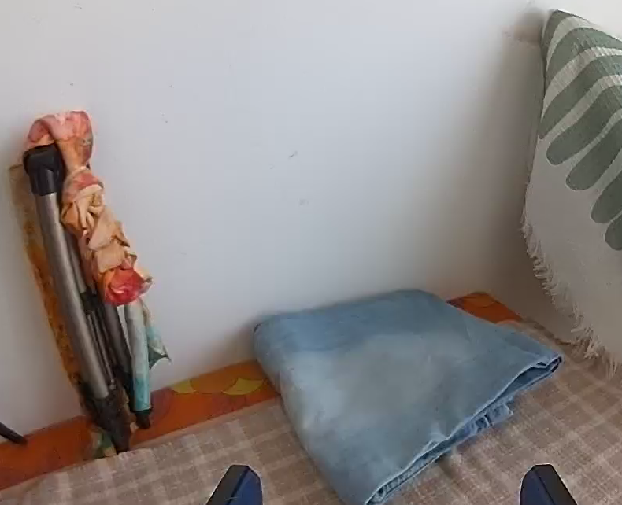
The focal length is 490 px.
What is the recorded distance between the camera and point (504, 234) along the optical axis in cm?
64.1

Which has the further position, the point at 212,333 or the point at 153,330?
the point at 212,333

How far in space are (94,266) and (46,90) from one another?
0.162 meters

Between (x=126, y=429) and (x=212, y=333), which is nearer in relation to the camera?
(x=126, y=429)

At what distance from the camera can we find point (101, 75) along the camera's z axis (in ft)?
1.238

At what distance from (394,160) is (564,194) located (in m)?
0.201

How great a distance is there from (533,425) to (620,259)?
8.36 inches

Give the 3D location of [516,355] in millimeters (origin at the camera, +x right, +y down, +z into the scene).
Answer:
(197, 96, 429)

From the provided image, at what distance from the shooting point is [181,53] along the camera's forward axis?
0.399m

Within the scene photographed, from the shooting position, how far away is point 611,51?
454mm

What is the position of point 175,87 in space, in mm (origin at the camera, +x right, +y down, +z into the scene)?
(-124, -151, 410)

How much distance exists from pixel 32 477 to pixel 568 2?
2.744ft

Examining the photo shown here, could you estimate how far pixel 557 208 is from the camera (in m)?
0.514

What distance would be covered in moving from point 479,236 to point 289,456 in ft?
1.274

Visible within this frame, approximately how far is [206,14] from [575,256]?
46.6 centimetres

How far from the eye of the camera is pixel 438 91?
20.21 inches

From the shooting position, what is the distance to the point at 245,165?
46.7cm

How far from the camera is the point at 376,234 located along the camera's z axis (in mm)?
558

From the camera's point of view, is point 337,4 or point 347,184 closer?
point 337,4

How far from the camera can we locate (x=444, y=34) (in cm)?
48.5

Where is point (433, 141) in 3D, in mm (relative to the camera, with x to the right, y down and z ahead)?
(136, -131, 538)
